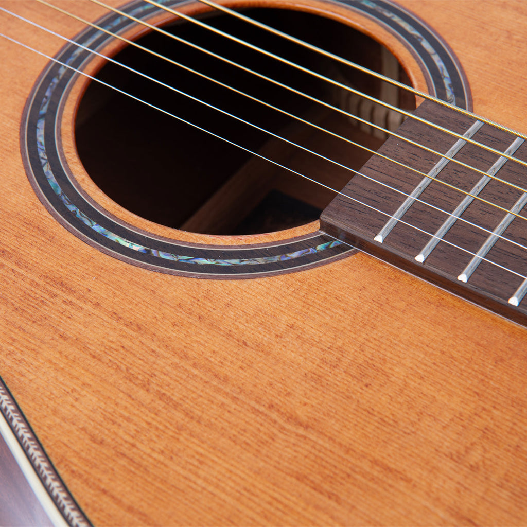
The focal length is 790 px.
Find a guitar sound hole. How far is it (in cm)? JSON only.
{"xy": [212, 163], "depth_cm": 23.8}
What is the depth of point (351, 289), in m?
0.15
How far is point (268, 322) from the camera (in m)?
0.15
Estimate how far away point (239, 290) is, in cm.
15.7
